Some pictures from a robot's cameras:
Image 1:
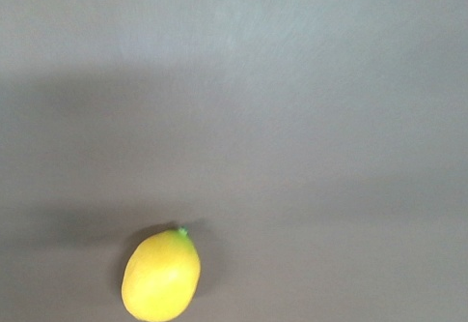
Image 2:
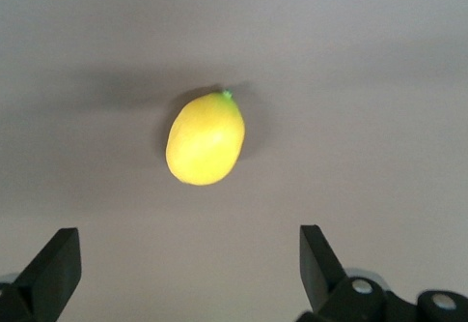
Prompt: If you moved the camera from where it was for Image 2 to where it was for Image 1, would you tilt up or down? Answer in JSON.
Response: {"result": "up"}

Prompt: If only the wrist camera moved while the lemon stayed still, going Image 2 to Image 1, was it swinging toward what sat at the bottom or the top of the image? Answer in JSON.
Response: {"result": "the top"}

